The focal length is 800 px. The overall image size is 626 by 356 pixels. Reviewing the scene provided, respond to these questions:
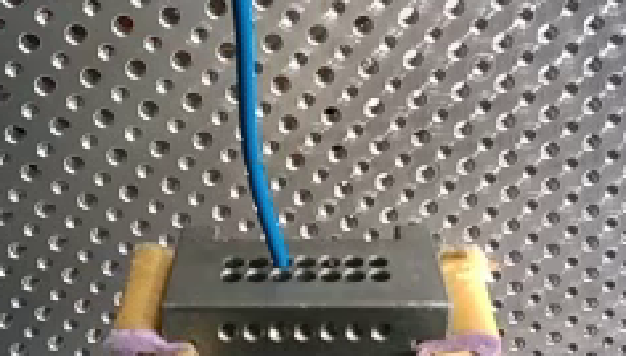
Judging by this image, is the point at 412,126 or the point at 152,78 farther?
the point at 412,126

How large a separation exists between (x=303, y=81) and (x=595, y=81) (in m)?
0.134

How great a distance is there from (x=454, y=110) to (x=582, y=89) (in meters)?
0.059

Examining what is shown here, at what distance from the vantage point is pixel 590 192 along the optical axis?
1.305 ft

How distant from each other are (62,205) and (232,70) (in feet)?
0.344

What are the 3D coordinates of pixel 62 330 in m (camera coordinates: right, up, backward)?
(-0.129, -0.078, -0.411)

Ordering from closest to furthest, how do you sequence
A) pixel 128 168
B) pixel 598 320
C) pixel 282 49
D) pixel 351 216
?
pixel 282 49
pixel 128 168
pixel 351 216
pixel 598 320

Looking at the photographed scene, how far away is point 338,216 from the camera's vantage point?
39.1 cm

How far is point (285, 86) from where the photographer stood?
0.358 m

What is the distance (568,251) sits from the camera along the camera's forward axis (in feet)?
1.362

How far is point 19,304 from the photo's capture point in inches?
15.85

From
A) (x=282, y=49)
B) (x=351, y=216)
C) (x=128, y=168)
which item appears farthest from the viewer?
(x=351, y=216)

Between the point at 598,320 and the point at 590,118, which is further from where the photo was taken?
the point at 598,320

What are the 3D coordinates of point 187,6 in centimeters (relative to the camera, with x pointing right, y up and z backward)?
(-5.3, 7.1, -33.1)

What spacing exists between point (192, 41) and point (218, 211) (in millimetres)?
90

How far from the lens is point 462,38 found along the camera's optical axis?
0.351 meters

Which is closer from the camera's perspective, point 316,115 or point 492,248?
point 316,115

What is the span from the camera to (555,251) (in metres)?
0.418

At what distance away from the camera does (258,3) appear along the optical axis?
33.7 cm

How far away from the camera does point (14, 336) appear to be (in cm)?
41.0

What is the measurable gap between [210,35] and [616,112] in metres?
0.192

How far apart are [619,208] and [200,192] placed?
8.21 inches

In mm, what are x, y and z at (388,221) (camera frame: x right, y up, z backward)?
(37, -22, -396)
